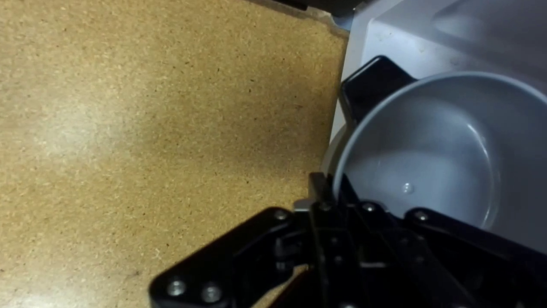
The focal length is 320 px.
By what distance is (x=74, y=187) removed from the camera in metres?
0.26

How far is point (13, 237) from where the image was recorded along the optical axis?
243 millimetres

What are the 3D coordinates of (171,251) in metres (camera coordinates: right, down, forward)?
(-0.090, 0.087, 0.280)

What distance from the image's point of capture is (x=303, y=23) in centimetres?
31.1

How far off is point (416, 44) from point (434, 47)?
0.02 metres

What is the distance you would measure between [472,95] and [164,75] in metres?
0.23

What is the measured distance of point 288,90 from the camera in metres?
0.31

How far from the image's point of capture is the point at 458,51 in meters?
0.33

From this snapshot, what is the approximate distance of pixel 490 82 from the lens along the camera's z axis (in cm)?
14.7

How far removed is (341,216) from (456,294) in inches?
1.98

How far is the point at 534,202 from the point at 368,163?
9.3 cm

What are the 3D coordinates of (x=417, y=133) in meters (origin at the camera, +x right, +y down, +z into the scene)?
(0.086, -0.012, 0.189)

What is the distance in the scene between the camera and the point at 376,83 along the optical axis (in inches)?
6.56

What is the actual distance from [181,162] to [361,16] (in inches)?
8.37

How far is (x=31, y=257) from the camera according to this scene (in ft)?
0.81

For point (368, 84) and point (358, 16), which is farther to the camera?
point (358, 16)

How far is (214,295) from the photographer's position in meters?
0.09

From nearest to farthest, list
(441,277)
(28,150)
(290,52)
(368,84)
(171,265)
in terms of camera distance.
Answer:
(441,277) < (368,84) < (28,150) < (171,265) < (290,52)

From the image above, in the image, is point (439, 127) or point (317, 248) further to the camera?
point (439, 127)

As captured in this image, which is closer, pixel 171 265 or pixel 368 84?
pixel 368 84

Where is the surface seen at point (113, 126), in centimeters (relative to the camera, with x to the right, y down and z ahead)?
(-13.2, -2.3, 26.2)

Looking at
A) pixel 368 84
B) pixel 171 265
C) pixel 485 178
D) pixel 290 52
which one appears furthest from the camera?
pixel 290 52

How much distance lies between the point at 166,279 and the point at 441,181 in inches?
6.99
